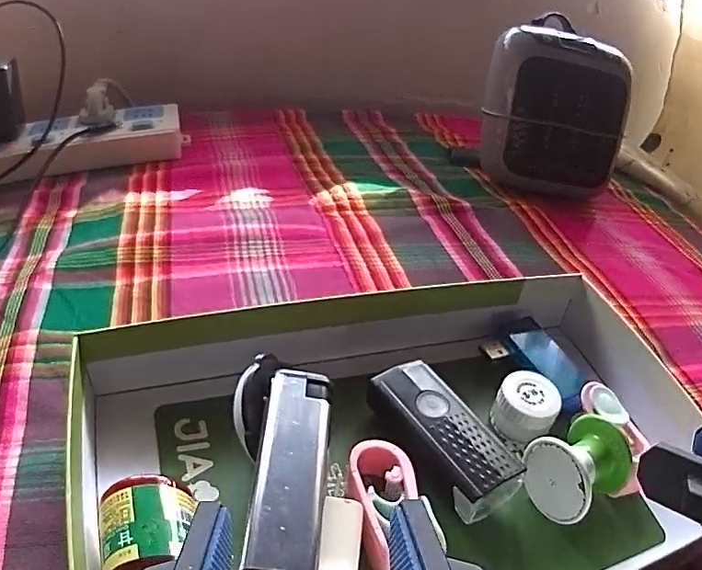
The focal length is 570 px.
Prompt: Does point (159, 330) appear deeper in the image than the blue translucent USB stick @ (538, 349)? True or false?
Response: False

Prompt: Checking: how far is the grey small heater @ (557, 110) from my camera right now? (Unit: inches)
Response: ~16 in

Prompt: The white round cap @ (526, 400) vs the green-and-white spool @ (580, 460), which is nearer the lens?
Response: The green-and-white spool

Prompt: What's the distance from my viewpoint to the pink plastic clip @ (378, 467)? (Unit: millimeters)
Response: ~191 mm

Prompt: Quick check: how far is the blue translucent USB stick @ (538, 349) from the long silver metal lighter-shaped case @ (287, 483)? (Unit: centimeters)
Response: ~14 cm

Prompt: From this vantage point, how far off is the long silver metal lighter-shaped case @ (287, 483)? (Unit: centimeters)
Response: ~16 cm

